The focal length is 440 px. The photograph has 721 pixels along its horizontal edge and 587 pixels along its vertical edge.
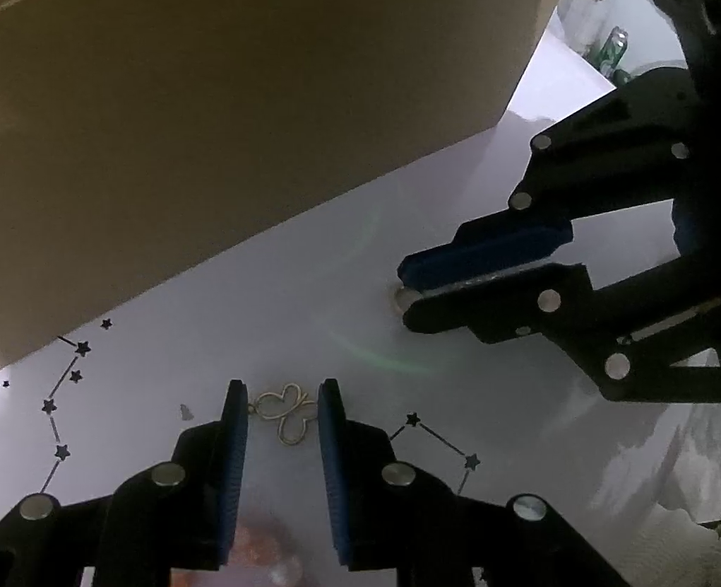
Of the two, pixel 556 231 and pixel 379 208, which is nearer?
pixel 556 231

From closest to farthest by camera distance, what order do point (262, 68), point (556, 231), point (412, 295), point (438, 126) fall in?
point (262, 68), point (556, 231), point (412, 295), point (438, 126)

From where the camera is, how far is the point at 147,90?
0.083 metres

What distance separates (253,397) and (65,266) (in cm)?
7.4

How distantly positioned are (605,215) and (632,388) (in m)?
0.137

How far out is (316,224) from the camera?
0.171 meters

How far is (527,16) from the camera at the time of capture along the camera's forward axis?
15.5 centimetres

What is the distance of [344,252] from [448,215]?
0.051m

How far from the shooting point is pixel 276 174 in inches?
5.60

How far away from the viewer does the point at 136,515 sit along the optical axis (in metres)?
0.060

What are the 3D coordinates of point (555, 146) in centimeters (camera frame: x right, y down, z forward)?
(7.2, -5.1, 13.8)

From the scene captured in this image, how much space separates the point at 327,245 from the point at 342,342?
0.129 feet

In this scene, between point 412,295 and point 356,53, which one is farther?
point 412,295

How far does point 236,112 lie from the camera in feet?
0.352

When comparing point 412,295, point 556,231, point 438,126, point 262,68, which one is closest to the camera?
point 262,68

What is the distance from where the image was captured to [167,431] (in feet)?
0.415

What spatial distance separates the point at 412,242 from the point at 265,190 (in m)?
0.063

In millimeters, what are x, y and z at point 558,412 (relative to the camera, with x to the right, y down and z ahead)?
(79, 46, 154)

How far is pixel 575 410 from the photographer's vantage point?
156 millimetres

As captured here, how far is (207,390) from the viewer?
135 mm

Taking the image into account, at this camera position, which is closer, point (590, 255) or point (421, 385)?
point (421, 385)

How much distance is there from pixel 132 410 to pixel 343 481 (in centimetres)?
8.5

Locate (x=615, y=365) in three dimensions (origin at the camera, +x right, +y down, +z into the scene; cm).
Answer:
(7.4, 2.0, 10.8)
